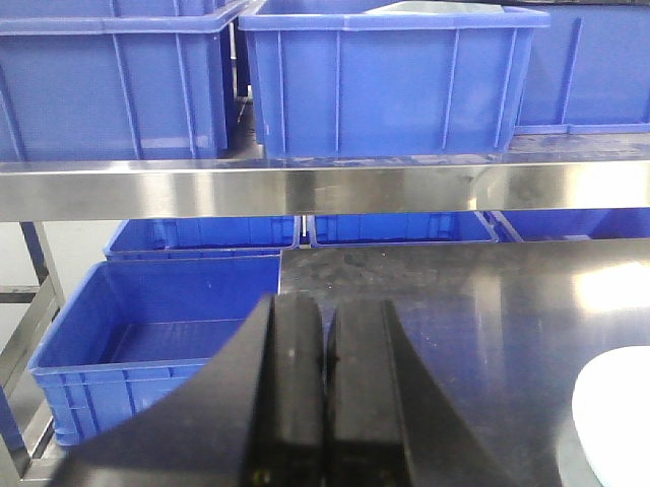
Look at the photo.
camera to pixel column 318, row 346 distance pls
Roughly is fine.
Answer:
It's about 10 cm away.
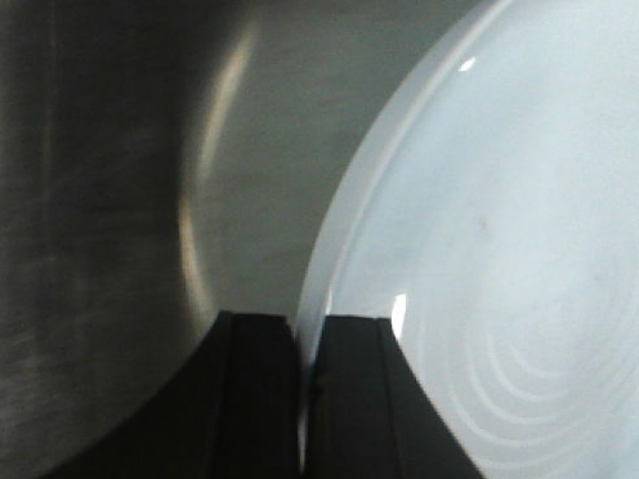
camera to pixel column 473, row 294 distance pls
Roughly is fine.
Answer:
It's about 15 cm away.
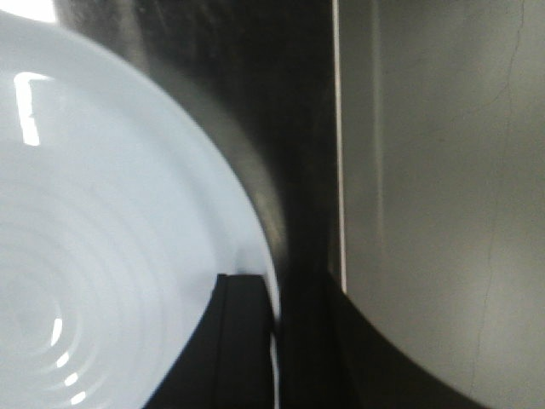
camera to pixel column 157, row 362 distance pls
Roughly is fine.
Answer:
It's about 16 cm away.
